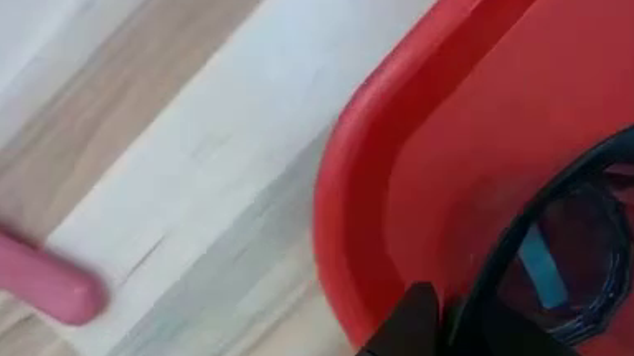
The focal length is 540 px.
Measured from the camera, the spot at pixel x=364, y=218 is 7 inches away.
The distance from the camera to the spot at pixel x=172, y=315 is 8 inches.
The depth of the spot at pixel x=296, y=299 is 8 inches.
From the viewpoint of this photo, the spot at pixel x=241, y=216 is 8 inches away.
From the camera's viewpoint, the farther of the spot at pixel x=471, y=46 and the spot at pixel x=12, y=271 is the spot at pixel x=12, y=271.
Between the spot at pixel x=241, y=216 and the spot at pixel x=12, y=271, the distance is 3 inches.
